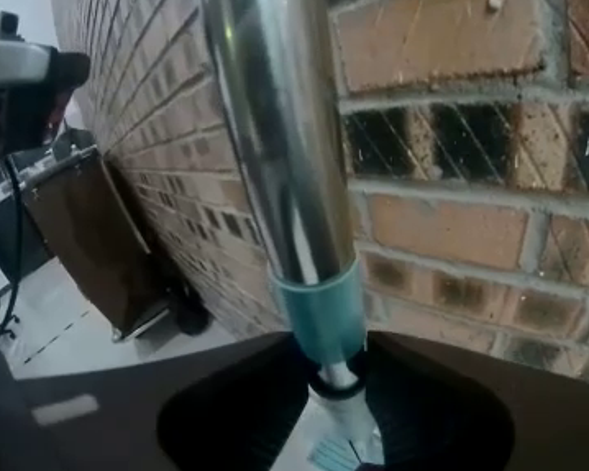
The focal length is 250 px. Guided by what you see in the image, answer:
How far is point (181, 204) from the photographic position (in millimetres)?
592

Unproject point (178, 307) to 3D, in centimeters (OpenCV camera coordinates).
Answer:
(-61.5, 37.9, 127.0)

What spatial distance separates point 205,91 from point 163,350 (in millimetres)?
1478

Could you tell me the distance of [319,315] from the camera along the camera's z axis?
80 millimetres

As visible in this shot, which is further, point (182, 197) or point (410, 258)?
point (182, 197)

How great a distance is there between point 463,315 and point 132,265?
141.4 centimetres

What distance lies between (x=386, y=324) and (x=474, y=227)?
0.576ft

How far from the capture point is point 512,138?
0.296 ft

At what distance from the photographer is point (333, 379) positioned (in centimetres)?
9.7

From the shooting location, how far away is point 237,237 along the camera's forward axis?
435mm

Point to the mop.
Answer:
(266, 48)

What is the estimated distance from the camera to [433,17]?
83mm

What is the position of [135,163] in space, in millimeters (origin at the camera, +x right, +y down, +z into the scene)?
(-570, -241, 808)

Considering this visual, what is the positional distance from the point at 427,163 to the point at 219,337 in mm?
1390

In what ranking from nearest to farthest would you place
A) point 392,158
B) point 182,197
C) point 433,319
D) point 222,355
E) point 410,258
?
point 222,355, point 392,158, point 410,258, point 433,319, point 182,197

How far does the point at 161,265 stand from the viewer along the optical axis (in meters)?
1.424

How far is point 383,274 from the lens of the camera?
0.737ft

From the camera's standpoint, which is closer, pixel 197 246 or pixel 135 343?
pixel 197 246
